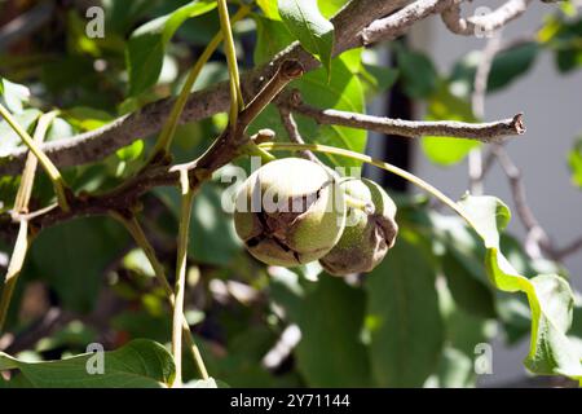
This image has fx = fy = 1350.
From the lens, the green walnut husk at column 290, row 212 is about 56.5 cm away.
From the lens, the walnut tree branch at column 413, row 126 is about 57.2 cm away.
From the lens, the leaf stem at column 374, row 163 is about 59.5 cm away.
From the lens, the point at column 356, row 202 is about 59.8 cm away.
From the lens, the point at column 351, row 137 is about 69.6 cm away.
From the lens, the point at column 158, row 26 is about 73.0 cm away.
